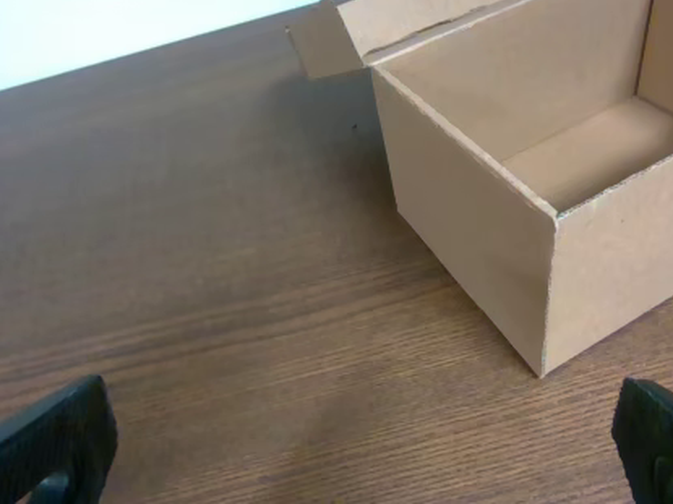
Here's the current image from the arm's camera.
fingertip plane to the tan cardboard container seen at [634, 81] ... 293 millimetres
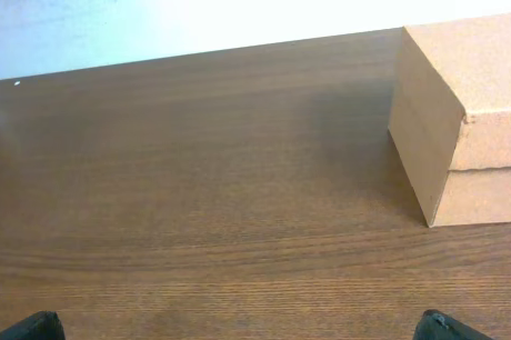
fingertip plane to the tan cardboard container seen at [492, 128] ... 134 millimetres
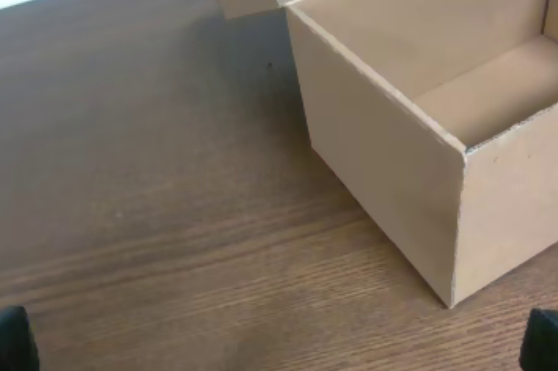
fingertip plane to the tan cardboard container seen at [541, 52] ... 279 millimetres
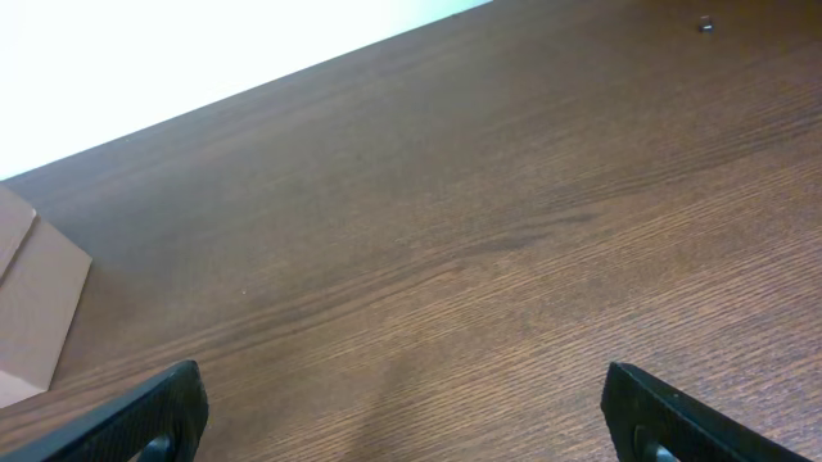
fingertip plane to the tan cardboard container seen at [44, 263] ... 209 millimetres
